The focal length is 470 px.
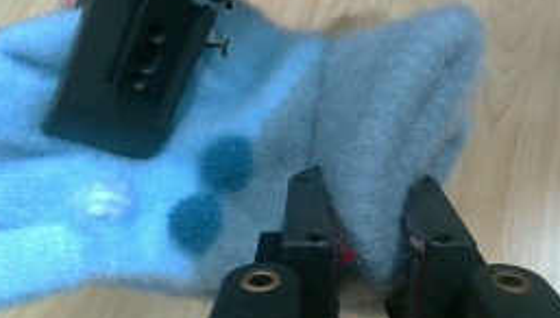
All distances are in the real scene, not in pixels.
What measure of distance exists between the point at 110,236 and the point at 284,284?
77 millimetres

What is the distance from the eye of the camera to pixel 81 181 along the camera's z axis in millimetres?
117

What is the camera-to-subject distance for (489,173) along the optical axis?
8.10 inches

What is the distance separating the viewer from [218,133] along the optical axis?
107 millimetres

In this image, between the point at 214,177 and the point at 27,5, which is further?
the point at 27,5

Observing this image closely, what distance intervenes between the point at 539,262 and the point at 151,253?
0.150 metres

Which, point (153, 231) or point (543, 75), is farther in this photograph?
point (543, 75)

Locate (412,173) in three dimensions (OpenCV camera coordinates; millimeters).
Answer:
(26, 3, 93)

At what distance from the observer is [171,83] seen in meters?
0.107

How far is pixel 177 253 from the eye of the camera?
0.383ft

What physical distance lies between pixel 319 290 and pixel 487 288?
0.025m

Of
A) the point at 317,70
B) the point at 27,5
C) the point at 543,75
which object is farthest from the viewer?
the point at 27,5

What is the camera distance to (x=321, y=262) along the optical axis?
0.232ft

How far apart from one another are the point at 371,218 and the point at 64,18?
0.081 m

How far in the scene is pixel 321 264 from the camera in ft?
0.232

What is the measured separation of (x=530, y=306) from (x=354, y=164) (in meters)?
0.040

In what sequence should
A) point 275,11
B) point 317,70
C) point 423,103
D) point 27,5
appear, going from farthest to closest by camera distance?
point 27,5 > point 275,11 > point 317,70 > point 423,103

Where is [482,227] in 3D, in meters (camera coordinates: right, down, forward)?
(0.086, 0.029, 0.194)

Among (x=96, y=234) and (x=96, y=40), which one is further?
(x=96, y=234)

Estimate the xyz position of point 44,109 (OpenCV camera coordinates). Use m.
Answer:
(-0.054, -0.011, 0.113)

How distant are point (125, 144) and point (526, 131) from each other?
7.08 inches

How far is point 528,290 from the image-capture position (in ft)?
0.211

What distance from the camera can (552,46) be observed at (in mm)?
232
